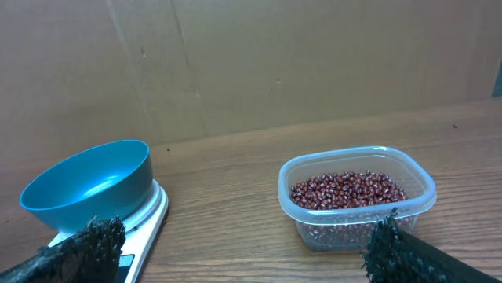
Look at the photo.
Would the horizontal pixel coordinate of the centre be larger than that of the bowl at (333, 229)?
no
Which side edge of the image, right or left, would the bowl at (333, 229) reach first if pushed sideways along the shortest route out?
right
